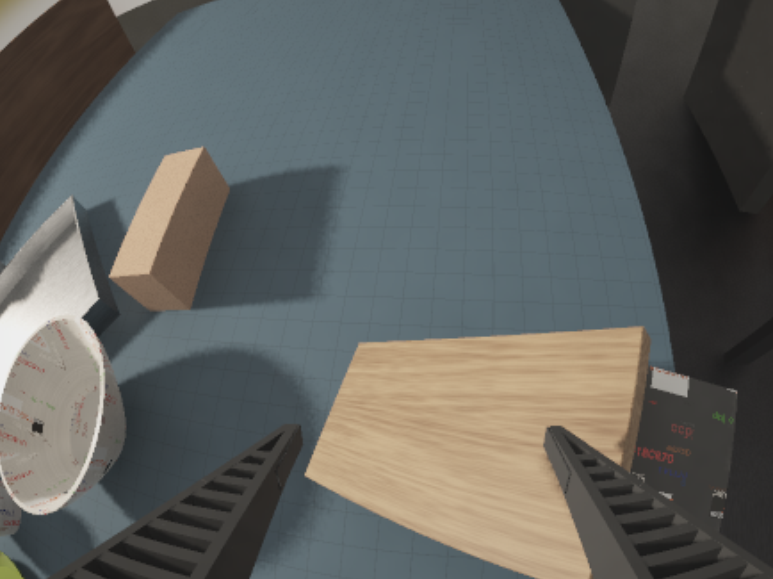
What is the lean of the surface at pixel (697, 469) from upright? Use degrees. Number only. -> 90
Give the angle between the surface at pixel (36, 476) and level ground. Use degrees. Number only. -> 58
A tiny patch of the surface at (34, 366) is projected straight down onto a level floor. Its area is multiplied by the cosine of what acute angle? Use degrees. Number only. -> 63
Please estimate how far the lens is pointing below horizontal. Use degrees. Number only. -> 59
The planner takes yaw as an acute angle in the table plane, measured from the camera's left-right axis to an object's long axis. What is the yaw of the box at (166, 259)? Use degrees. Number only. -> 86
